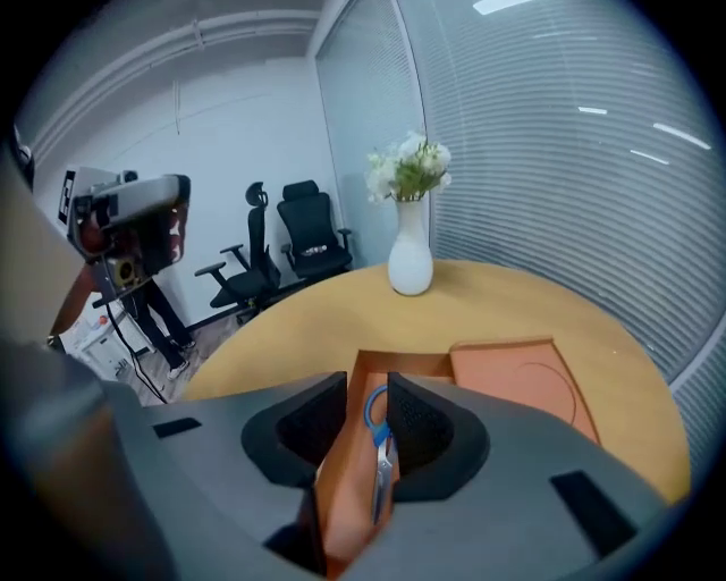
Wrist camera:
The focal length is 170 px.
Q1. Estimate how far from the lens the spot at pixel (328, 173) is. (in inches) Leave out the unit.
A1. 56.8

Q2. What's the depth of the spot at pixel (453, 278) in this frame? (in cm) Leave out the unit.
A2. 43.7

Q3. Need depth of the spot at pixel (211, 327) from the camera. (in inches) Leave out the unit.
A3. 58.7

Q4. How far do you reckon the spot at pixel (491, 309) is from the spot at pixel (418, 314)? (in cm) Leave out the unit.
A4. 16.3

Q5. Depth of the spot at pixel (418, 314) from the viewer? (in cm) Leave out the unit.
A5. 33.3

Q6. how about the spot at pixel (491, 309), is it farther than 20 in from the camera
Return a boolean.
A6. False

